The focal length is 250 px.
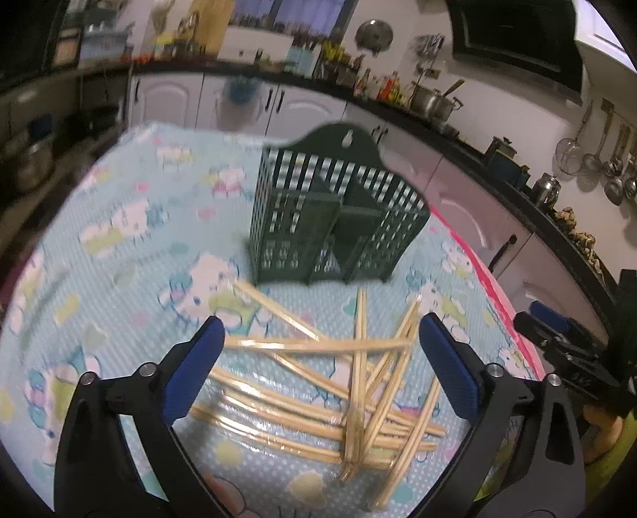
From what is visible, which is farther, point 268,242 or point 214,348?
point 268,242

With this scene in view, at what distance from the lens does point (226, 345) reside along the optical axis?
6.97 inches

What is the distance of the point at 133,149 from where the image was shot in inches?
14.40

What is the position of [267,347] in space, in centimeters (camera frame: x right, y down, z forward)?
(-4.2, 7.8, 19.0)

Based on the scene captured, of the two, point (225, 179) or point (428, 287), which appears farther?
point (225, 179)

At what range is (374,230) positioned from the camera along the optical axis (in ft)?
0.783

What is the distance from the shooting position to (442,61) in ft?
3.680

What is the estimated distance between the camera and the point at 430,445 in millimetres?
150

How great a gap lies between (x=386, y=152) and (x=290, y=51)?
117.4 centimetres

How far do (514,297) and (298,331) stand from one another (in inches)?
21.42

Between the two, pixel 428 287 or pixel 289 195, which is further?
pixel 428 287

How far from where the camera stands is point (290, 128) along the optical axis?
1.249 metres

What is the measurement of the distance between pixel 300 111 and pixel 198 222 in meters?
1.180

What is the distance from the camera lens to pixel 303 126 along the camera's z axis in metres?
1.262

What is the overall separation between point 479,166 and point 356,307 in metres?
0.561

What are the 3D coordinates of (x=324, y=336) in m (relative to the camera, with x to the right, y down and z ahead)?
(0.006, 0.075, 0.217)

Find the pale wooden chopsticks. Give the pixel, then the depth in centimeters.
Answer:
(356, 385), 17.7 centimeters

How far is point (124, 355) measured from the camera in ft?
0.444

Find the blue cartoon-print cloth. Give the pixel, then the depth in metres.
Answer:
[131,255], 0.206 metres
